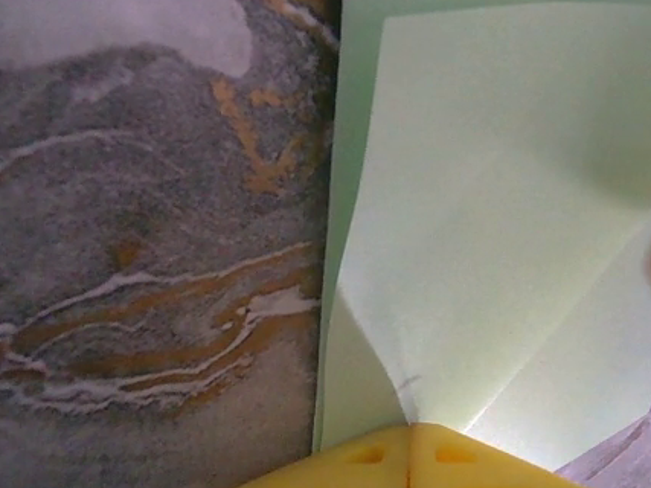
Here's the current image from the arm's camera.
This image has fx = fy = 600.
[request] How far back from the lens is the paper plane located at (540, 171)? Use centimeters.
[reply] Around 8.2 centimeters.
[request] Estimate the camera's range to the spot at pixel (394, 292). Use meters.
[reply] Somewhere near 0.077 meters.
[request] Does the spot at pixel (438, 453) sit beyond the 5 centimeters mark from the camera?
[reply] Yes
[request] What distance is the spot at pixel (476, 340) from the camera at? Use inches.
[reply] Roughly 3.6 inches.
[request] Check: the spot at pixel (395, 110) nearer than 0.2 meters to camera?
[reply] Yes
